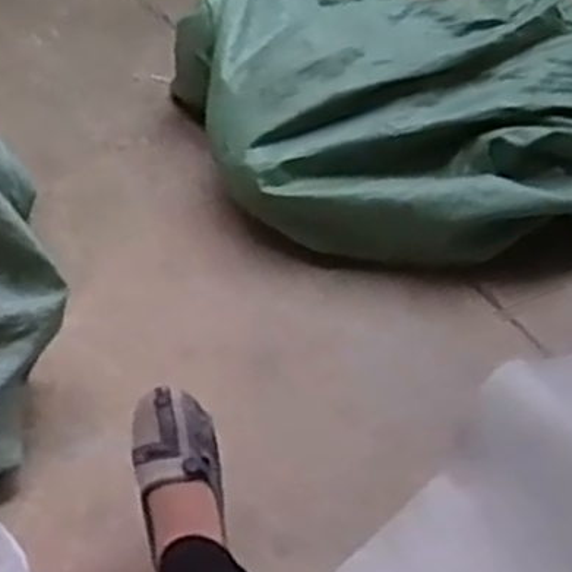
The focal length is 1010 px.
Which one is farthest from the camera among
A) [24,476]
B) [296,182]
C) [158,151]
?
[158,151]

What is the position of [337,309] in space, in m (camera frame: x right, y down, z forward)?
(0.067, 0.029, 1.371)

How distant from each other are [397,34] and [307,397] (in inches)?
24.08

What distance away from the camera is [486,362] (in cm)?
145.0

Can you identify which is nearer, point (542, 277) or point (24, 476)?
point (24, 476)

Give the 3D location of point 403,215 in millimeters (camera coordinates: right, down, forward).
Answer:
(162, -100, 1424)

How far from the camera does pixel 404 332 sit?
1.396 meters

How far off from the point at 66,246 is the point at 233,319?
0.887 ft

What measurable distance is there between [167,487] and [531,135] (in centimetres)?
83.1

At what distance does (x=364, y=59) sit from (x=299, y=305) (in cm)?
43.3

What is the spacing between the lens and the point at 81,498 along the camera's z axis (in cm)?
110.9

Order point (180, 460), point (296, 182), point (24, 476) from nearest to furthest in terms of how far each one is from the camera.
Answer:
point (180, 460)
point (24, 476)
point (296, 182)

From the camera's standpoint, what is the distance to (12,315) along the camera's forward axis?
105.8 centimetres

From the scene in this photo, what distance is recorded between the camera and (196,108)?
1.632 metres

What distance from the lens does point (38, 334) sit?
1.084 m

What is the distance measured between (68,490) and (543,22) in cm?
109.2

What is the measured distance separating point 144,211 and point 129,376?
0.414m

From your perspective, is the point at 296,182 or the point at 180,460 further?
the point at 296,182

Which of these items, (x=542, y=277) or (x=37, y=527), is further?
(x=542, y=277)

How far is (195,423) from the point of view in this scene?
1.022 metres

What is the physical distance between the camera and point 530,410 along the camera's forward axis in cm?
132.0

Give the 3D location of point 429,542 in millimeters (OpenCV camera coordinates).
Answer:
(148, 267, 1111)

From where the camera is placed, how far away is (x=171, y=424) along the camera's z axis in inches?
39.81
